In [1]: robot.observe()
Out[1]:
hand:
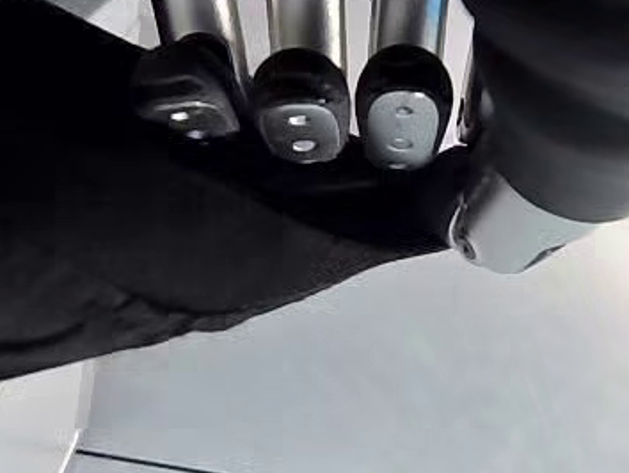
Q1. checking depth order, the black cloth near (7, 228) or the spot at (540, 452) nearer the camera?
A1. Pretty sure it's the black cloth near (7, 228).

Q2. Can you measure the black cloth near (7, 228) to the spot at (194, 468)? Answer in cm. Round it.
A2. Around 61 centimeters.

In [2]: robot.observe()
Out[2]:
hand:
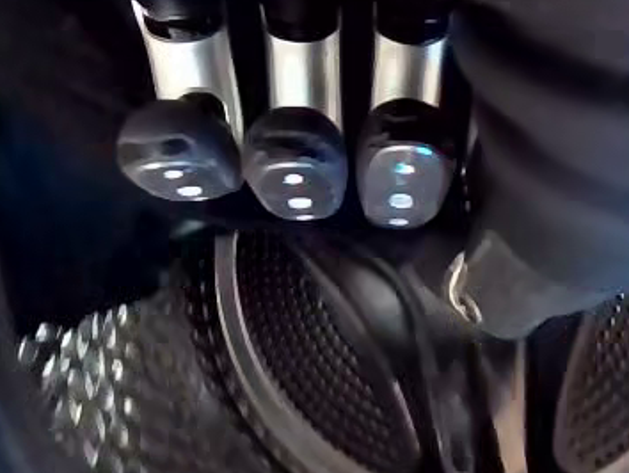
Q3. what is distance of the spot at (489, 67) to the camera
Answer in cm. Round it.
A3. The spot at (489, 67) sits about 6 centimeters away.

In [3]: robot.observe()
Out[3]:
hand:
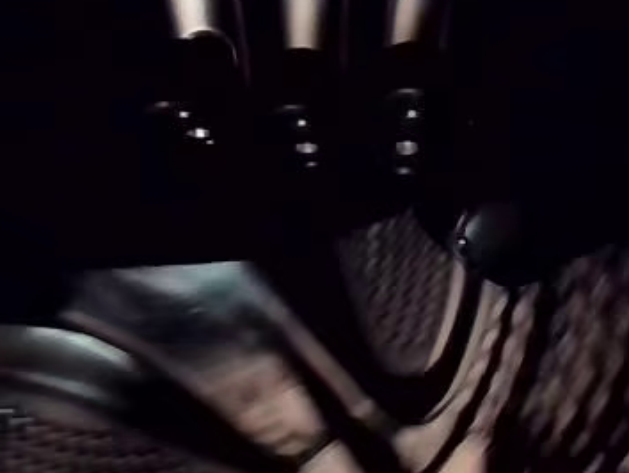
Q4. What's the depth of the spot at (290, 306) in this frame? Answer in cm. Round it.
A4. Estimated at 22 centimeters.

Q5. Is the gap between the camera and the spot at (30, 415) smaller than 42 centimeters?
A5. yes

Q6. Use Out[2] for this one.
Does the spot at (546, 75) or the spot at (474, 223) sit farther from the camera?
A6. Probably the spot at (474, 223).

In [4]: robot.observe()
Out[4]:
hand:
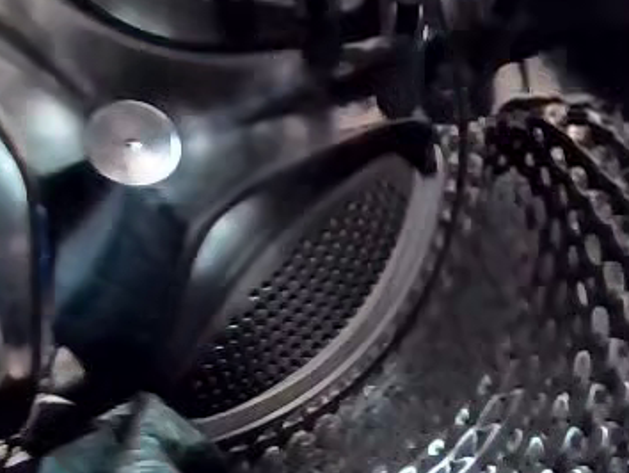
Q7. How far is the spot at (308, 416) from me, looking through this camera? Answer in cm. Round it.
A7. 47 centimeters.

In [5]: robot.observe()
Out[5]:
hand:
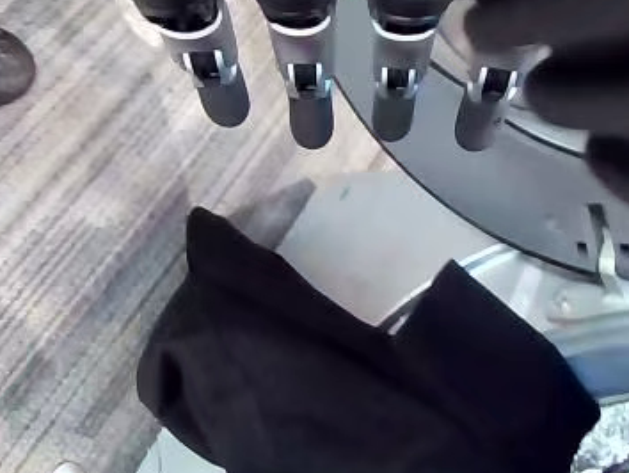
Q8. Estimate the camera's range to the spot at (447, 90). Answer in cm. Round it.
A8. 35 centimeters from the camera.

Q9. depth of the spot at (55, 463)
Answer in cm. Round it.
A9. Looks like 54 centimeters.

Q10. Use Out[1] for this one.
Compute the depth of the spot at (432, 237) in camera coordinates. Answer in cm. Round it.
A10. 12 centimeters, roughly.

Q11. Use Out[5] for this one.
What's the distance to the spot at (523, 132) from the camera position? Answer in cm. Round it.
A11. Approximately 33 centimeters.

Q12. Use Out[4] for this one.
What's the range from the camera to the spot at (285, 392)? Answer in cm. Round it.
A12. The camera is 48 centimeters from the spot at (285, 392).

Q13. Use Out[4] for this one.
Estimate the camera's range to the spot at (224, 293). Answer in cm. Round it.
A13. Looks like 49 centimeters.

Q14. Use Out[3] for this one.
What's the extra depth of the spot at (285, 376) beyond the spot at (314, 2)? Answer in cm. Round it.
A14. The spot at (285, 376) sits 11 centimeters further back.

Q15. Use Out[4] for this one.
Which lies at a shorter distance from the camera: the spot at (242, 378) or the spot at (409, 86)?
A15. the spot at (409, 86)

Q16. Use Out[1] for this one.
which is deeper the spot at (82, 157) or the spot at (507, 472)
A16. The spot at (507, 472) is further.

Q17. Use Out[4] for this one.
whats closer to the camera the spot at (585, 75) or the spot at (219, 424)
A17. The nearer one is the spot at (585, 75).

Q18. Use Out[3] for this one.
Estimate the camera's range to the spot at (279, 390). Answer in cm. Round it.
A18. Roughly 23 centimeters from the viewpoint.

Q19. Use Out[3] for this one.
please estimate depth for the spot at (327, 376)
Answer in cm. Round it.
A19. The spot at (327, 376) sits about 22 centimeters away.

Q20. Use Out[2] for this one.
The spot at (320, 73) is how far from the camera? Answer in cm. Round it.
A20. 9 centimeters, roughly.

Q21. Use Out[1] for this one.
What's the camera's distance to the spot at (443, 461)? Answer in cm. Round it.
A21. The spot at (443, 461) sits about 72 centimeters away.

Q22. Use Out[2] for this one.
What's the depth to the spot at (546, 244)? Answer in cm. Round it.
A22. Somewhere near 8 centimeters.

